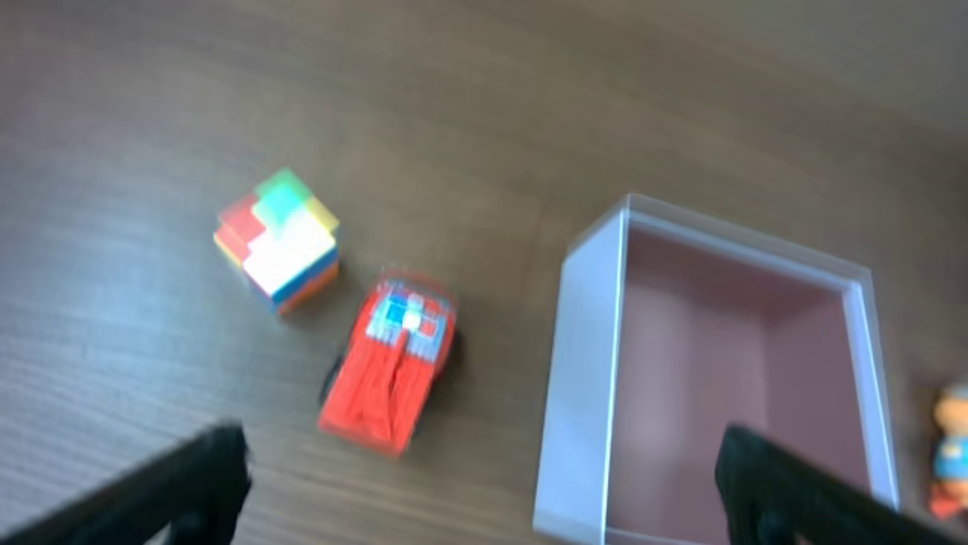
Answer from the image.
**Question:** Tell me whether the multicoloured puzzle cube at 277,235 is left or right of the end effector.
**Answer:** left

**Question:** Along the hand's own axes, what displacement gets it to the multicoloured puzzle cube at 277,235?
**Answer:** Left: 119 mm, down: 32 mm, forward: 191 mm

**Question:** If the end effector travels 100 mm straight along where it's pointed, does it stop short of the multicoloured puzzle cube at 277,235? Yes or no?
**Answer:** Yes

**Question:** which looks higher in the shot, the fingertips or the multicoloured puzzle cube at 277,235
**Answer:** The multicoloured puzzle cube at 277,235

